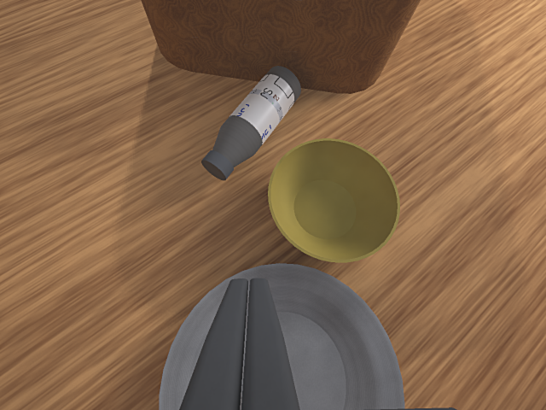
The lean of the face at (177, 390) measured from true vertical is 65 degrees.
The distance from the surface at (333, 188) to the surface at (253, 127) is 10.4 cm.
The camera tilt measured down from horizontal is 69 degrees.
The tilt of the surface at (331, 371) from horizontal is 0 degrees.
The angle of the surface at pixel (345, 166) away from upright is 39 degrees.
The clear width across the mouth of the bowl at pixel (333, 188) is 11.7 cm.
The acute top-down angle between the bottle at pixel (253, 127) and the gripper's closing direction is 56 degrees.
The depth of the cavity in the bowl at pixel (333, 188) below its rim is 3.6 cm.
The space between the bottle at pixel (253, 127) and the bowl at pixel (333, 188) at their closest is 3.3 cm.
